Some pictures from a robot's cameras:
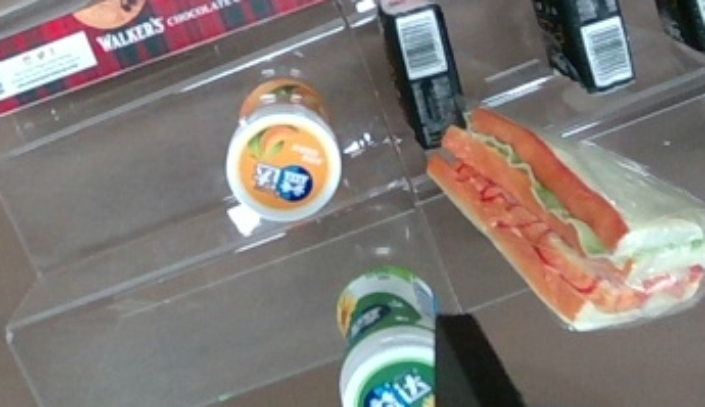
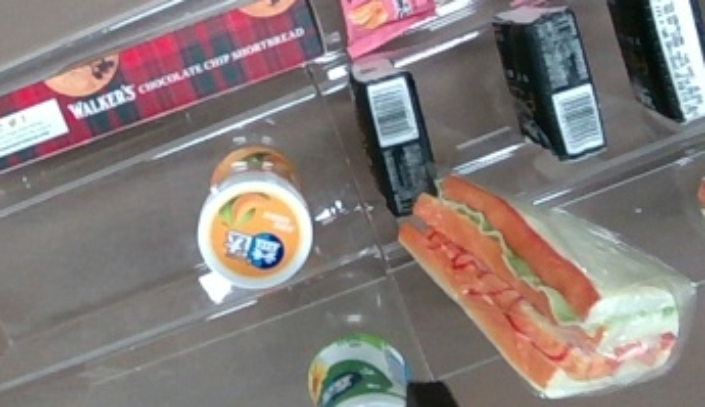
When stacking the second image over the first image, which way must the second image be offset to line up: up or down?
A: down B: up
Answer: B
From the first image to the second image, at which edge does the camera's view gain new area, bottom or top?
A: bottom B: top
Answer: B
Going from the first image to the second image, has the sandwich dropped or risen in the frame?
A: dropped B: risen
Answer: A
